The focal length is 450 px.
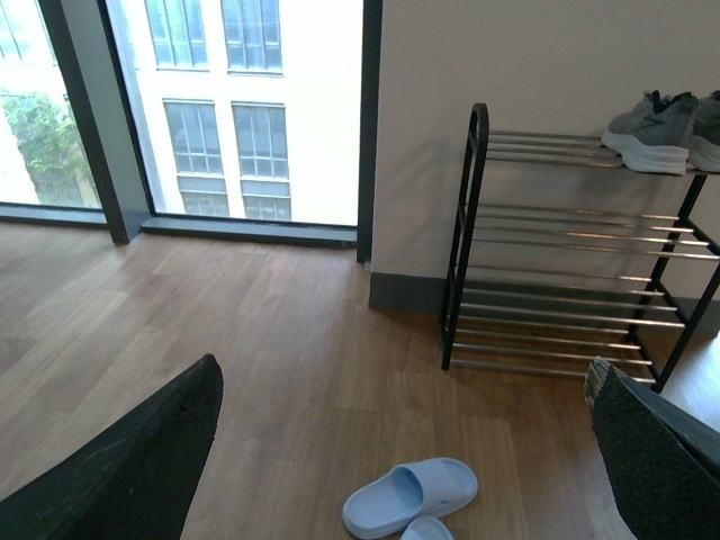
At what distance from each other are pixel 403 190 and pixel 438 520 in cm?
62.4

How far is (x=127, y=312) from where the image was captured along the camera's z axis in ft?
3.598

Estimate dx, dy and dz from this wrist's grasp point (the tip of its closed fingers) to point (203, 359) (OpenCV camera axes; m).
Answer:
(-0.042, -0.004, -0.008)

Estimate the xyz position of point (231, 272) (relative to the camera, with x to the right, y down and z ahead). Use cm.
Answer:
(-35.9, -1.0, 125.7)

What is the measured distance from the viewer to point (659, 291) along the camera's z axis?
3.236 ft

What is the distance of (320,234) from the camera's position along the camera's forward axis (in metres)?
1.424

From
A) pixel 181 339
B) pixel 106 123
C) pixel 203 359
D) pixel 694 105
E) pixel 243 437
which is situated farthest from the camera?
pixel 106 123

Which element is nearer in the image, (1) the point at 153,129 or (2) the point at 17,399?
(2) the point at 17,399

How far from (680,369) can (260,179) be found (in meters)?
1.246

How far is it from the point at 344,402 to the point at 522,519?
0.351 metres

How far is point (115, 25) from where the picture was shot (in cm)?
121.8

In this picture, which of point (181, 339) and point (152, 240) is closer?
point (181, 339)

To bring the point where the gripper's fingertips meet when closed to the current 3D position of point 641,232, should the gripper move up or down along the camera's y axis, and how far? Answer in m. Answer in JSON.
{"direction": "up", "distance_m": 0.116}

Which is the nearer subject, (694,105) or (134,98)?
(694,105)

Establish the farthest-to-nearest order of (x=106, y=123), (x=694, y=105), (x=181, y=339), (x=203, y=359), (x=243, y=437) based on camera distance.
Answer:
1. (x=106, y=123)
2. (x=181, y=339)
3. (x=243, y=437)
4. (x=694, y=105)
5. (x=203, y=359)

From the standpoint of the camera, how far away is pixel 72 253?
135.2 centimetres

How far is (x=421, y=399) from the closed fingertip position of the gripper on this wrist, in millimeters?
787

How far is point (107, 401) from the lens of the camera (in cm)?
84.6

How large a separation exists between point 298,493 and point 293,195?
1.008m

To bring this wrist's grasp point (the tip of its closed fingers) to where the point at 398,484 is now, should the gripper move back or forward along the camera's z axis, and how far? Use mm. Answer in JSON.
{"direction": "forward", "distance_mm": 565}

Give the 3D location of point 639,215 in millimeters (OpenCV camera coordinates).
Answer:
(580, -126, 923)

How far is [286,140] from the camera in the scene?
1395 mm

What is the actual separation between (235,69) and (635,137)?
3.568 feet

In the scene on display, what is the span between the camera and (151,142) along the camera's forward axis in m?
1.461

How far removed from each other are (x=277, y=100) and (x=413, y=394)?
95.6 cm

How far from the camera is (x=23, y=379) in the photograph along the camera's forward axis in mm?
891

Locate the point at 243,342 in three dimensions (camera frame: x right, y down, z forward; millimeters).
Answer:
(-258, 147, 999)
